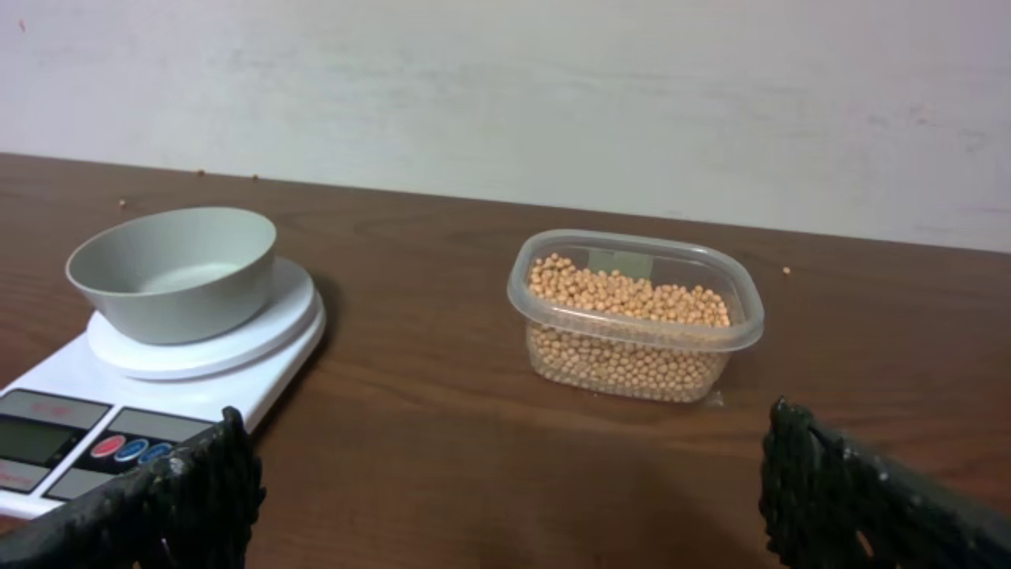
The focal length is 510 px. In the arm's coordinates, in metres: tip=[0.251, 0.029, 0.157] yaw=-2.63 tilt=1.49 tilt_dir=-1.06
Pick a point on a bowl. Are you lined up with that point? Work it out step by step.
Bowl: pixel (171, 272)
Going straight down, the gripper lands: below the picture
Error right in the picture ≈ -0.240 m
Error up in the picture ≈ 0.259 m
Picture right, in the arm's axes = (cos(yaw), sin(yaw)) = (cos(-2.63), sin(-2.63)) = (-0.872, -0.490)
Picture up, in the arm's axes = (-sin(yaw), cos(yaw)) = (0.490, -0.872)
Move = error right * picture right + error up * picture up = -0.240 * (-0.872, -0.490) + 0.259 * (0.490, -0.872) = (0.336, -0.108) m
Target = tip + move = (0.251, 0.029) + (0.336, -0.108) = (0.587, -0.079) m
Distance to move = sqrt(0.336^2 + (-0.108)^2) = 0.353 m
Lined up (within 0.02 m)? 0.353 >= 0.02, so no
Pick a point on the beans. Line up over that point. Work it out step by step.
Beans: pixel (634, 301)
Going straight down, the gripper lands: below the picture
Error right in the picture ≈ 0.091 m
Error up in the picture ≈ 0.233 m
Picture right, in the arm's axes = (cos(yaw), sin(yaw)) = (cos(-2.63), sin(-2.63)) = (-0.872, -0.490)
Picture up, in the arm's axes = (-sin(yaw), cos(yaw)) = (0.490, -0.872)
Move = error right * picture right + error up * picture up = 0.091 * (-0.872, -0.490) + 0.233 * (0.490, -0.872) = (0.035, -0.248) m
Target = tip + move = (0.251, 0.029) + (0.035, -0.248) = (0.286, -0.219) m
Distance to move = sqrt(0.035^2 + (-0.248)^2) = 0.250 m
Lined up already (within 0.02 m)? 0.250 >= 0.02, so no
